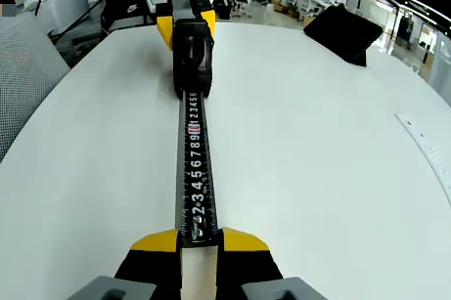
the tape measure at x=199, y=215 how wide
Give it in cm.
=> 2.4cm
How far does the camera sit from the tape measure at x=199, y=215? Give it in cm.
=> Approximately 12.3cm.
